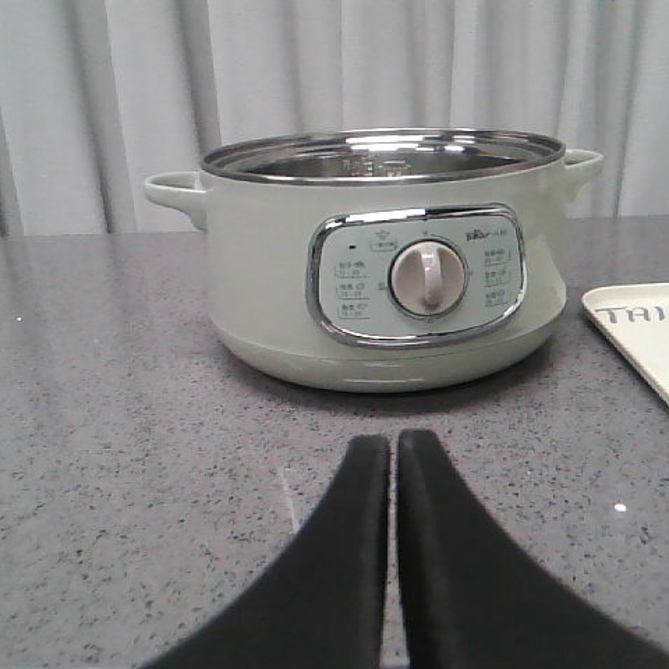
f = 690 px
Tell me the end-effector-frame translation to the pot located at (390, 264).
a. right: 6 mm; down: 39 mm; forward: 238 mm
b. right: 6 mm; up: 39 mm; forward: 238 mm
a. right: 6 mm; down: 39 mm; forward: 238 mm
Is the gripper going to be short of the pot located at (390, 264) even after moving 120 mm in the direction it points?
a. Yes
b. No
a. Yes
